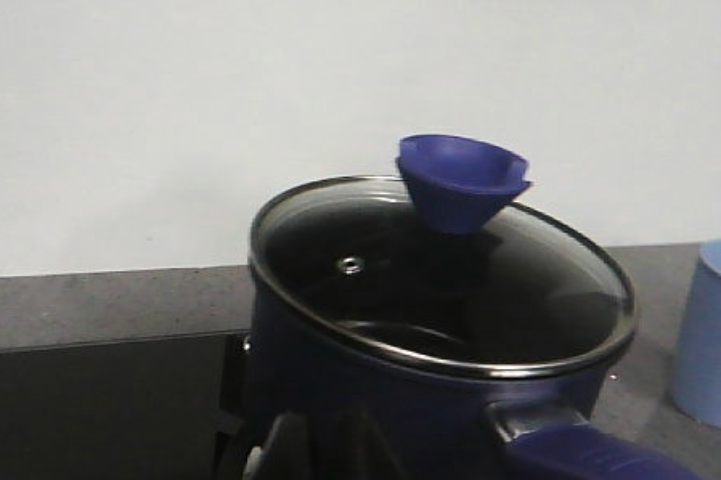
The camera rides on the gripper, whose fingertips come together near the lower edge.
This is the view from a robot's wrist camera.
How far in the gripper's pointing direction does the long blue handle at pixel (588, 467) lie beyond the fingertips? 3.9 in
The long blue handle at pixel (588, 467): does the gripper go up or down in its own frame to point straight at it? down
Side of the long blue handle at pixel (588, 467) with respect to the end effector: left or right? right
